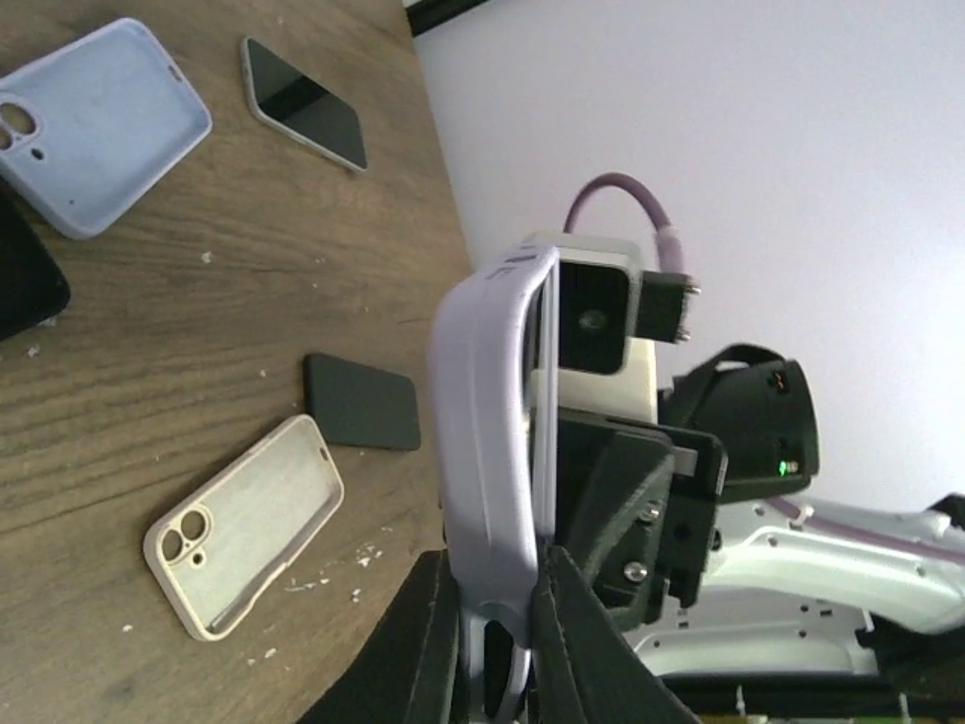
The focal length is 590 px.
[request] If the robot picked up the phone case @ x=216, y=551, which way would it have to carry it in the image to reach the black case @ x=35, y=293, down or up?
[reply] up
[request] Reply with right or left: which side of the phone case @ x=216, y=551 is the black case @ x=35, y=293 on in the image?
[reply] left
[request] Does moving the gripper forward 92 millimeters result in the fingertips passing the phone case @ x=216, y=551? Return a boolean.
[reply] false
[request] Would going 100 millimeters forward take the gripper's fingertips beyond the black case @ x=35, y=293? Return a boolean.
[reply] false
